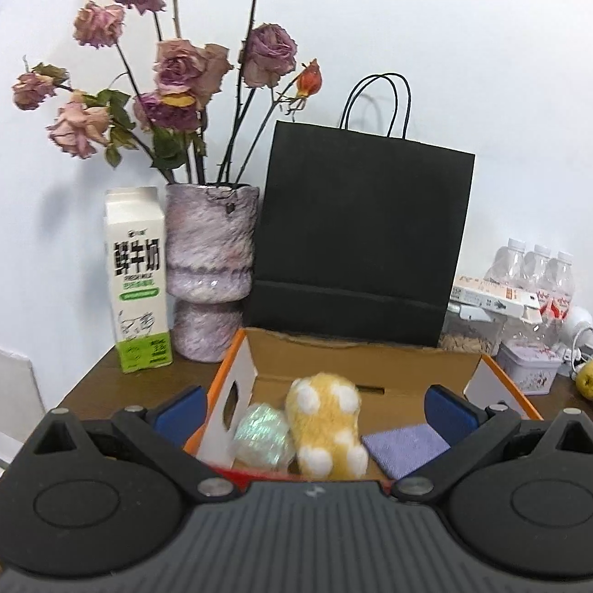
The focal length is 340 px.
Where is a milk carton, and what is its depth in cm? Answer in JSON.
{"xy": [134, 217], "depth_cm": 34.5}
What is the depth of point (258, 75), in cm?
27.7
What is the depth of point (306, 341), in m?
0.41
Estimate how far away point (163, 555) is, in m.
0.04
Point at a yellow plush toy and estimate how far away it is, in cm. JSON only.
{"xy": [321, 404], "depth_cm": 25.4}
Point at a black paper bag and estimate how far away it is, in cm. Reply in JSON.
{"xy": [359, 231], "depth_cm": 39.9}
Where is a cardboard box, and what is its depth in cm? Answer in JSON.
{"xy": [392, 377], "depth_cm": 43.0}
